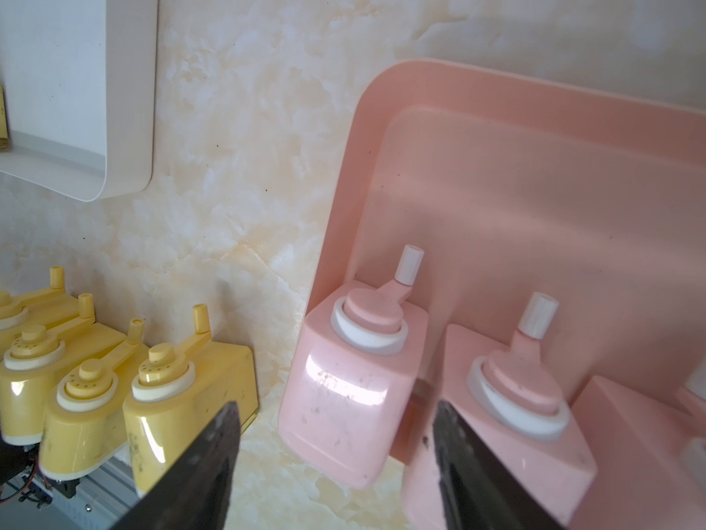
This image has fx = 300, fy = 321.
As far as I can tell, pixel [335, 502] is 9.6 in from the camera.
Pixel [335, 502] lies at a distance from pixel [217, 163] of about 10.5 in.
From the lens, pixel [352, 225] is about 7.1 in away.
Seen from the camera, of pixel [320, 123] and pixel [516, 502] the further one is pixel [320, 123].
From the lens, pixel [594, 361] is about 6.6 in away.
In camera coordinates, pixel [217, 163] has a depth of 8.5 in.
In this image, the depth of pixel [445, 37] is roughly 6.3 in.
